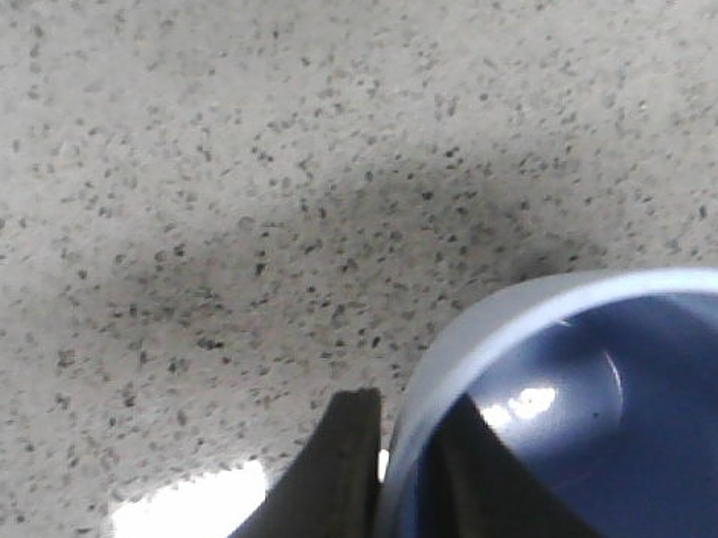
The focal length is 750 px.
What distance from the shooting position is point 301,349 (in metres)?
0.19

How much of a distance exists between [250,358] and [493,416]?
0.210 feet

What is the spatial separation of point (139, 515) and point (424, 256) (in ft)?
0.32

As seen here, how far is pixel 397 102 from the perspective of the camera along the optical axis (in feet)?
0.64

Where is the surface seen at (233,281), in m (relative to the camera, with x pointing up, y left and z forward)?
(-0.003, 0.032, 0.193)

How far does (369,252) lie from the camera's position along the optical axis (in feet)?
0.64

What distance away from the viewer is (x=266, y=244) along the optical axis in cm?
19.4

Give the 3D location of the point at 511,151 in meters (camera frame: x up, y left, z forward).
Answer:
(0.031, -0.040, 0.197)

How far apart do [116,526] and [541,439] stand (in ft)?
0.36

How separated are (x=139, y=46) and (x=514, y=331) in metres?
0.14

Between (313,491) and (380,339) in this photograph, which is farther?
(380,339)

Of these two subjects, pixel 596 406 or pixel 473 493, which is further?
pixel 596 406

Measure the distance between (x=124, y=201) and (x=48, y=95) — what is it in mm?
32

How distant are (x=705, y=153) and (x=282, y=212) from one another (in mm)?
115

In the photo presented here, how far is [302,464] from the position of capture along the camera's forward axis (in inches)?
3.76

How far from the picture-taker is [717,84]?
0.20 m

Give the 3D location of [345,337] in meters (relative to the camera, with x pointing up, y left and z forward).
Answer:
(-0.018, 0.004, 0.194)

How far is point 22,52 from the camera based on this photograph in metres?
0.19

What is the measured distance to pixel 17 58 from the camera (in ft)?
0.63

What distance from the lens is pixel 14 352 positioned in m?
0.19
